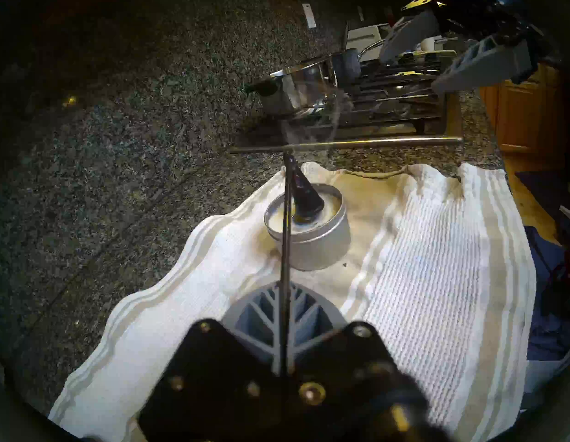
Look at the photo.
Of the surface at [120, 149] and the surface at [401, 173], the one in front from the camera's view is the surface at [401, 173].
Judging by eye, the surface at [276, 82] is 0.437 m from the camera.
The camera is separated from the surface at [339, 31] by 1.081 m.
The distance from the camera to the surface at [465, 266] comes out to 0.165 m.
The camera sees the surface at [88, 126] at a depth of 0.360 m.
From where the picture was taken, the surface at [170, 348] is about 0.196 m away.
